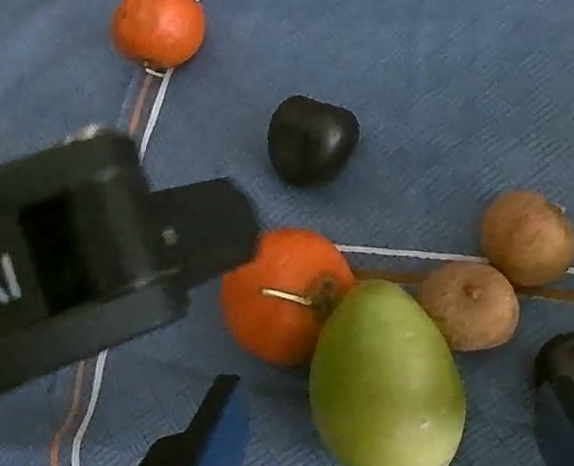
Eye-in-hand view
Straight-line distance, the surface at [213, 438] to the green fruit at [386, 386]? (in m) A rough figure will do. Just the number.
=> 0.04
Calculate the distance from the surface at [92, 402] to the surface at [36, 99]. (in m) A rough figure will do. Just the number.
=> 0.14
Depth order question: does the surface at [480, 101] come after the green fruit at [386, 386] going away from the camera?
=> yes
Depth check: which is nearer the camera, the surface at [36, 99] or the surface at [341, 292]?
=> surface at [341, 292]
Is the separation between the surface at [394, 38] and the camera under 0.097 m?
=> no
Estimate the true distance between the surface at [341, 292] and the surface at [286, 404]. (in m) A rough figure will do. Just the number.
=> 0.04
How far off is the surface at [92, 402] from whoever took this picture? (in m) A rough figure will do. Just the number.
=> 0.18
